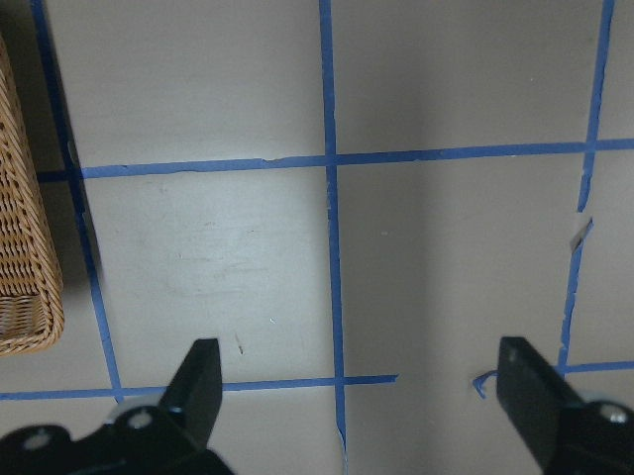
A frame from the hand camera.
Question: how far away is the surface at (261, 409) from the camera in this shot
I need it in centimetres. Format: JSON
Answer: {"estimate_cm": 50.2}

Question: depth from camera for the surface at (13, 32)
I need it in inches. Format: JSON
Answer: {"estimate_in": 15.0}

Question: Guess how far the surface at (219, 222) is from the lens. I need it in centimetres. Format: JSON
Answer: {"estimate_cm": 43.6}

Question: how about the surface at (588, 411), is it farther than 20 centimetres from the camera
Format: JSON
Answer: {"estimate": false}

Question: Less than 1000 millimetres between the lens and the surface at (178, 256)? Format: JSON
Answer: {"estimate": true}

